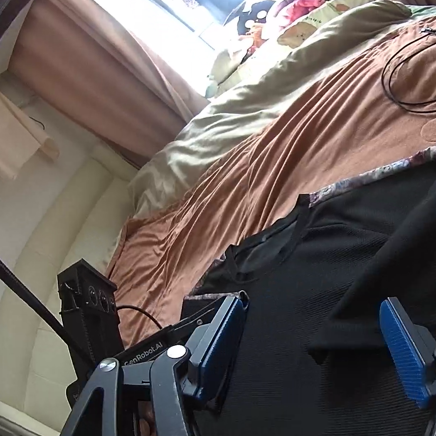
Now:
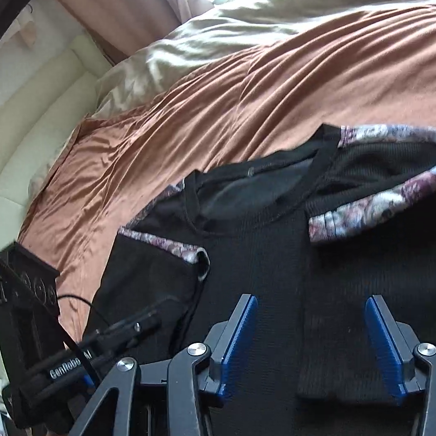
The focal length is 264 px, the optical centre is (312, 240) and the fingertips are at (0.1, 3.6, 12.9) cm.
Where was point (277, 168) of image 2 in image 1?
[278, 231]
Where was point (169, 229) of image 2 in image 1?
[221, 286]
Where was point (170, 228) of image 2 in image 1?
[221, 286]
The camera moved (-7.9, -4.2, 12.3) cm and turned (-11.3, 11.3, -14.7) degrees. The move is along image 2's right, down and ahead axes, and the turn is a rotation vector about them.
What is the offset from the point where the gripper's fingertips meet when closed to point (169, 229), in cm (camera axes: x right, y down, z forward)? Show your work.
In image 1: (221, 286)
Lens distortion: too large to triangulate
Depth: about 28.5 cm
Right of the camera: about -17.2 cm
Down from the camera: about -1.3 cm
Offset = (right, down, depth) - fingertips = (-17.2, -1.3, 28.5) - (0.1, 3.6, 12.9) = (-17.3, -4.9, 15.6) cm
Between the fingers? no
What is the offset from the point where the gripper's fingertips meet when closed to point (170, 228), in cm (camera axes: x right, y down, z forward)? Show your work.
In image 1: (221, 286)
Lens distortion: too large to triangulate
Depth: about 28.6 cm
Right of the camera: about -17.2 cm
Down from the camera: about -1.4 cm
Offset = (right, down, depth) - fingertips = (-17.2, -1.4, 28.6) - (0.1, 3.6, 12.9) = (-17.3, -5.0, 15.7) cm
Between the fingers? no
